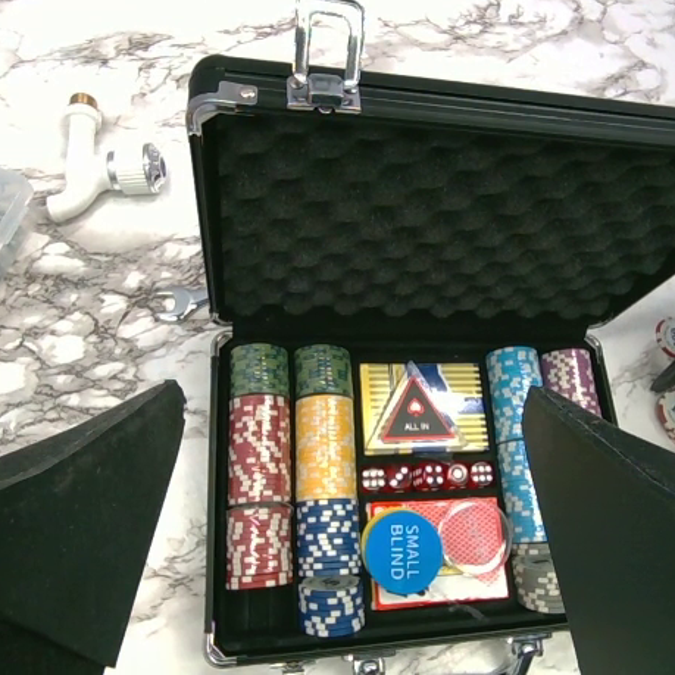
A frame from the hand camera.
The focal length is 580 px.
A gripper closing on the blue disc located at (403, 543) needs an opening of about 0.050 m.
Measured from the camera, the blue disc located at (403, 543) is 0.365 m away.
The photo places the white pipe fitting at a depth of 0.430 m.
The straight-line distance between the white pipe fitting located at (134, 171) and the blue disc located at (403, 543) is 0.329 m.
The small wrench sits 0.433 m from the camera.
